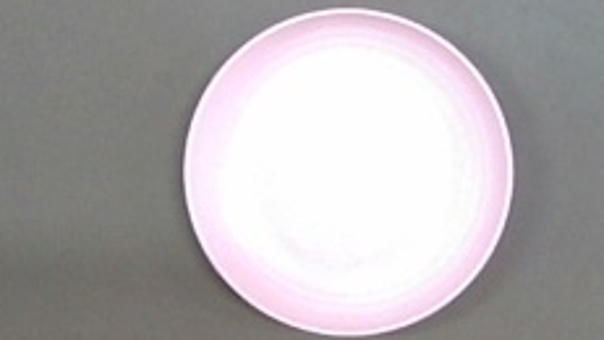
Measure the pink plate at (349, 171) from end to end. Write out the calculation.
Actual size ≈ 19.7 cm
Edges: (184, 172), (513, 172)
Apparent size = 513 − 184 = 329 px
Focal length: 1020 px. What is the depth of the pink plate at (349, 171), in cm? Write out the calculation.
Depth = focal length × actual size / apparent size = 1020 × 19.7 / 329 = 61.1 cm
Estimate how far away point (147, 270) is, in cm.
63.7
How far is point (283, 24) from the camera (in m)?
0.59
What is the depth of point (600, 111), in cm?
61.9
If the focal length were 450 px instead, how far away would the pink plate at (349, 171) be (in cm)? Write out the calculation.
Depth = focal length × actual size / apparent size = 450 × 19.7 / 329 = 26.9 cm
